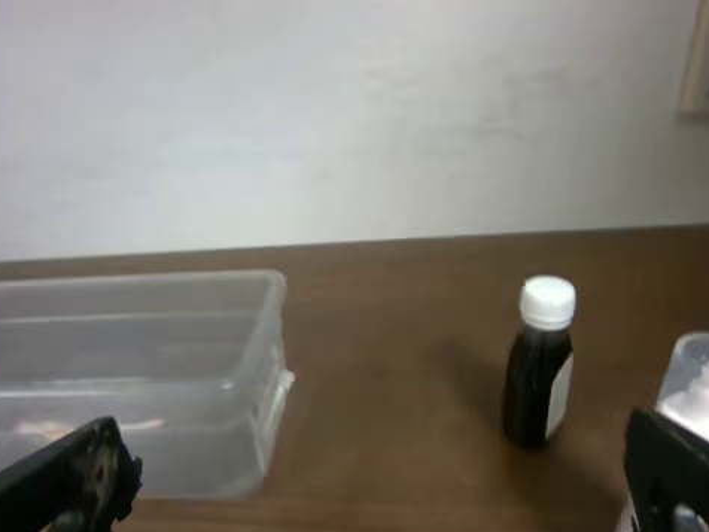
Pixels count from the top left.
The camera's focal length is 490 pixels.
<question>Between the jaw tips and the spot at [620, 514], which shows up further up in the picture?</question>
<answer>the jaw tips</answer>
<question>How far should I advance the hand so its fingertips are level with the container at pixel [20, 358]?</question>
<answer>~0.268 m</answer>
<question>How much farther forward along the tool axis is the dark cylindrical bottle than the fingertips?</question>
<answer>~0.171 m</answer>
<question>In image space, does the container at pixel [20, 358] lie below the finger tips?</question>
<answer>no</answer>
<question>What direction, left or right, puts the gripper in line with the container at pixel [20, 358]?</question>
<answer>left</answer>
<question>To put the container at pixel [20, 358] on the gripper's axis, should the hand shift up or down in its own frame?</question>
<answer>down</answer>
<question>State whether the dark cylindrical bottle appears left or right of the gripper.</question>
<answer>right</answer>
